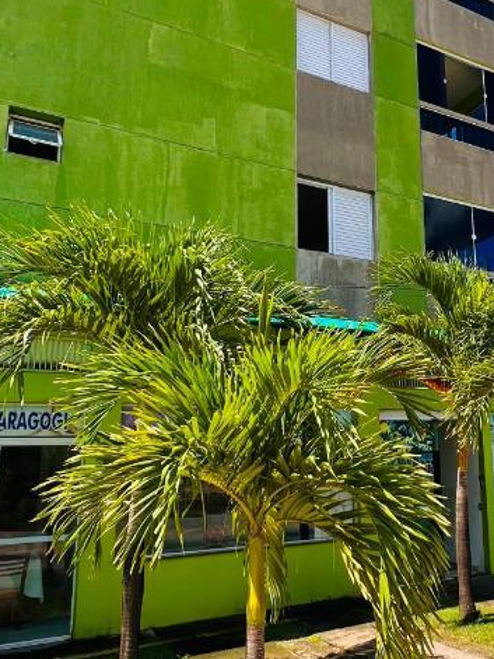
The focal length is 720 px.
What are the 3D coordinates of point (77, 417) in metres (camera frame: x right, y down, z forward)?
(-1.51, 0.76, 6.57)

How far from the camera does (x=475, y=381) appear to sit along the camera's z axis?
9.24 meters

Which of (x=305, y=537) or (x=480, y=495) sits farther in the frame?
(x=480, y=495)

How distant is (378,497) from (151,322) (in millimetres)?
3416

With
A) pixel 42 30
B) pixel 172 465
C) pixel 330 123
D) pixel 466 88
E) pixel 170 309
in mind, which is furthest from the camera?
pixel 466 88

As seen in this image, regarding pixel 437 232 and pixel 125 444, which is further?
pixel 437 232

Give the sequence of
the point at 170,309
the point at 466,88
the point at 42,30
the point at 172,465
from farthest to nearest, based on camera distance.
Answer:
the point at 466,88
the point at 42,30
the point at 170,309
the point at 172,465

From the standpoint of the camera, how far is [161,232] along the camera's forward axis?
1131 cm

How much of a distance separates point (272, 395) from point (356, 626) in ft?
23.9

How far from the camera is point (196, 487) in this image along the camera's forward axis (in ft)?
15.3

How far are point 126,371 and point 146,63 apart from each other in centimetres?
809

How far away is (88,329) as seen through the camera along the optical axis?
726 centimetres

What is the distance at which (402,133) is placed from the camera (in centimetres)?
1439

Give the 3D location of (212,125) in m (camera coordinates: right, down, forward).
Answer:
(-0.60, -3.54, 12.03)

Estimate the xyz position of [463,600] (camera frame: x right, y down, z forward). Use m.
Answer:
(3.07, 3.77, 10.66)

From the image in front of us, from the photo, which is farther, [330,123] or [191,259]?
[330,123]

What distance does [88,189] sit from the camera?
1079 cm

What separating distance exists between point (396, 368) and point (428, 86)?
33.3 feet

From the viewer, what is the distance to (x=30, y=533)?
988 centimetres

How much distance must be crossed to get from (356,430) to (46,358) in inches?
243

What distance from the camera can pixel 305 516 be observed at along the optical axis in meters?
4.93

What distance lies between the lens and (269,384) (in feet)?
14.6

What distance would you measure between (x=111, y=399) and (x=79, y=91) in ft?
22.9
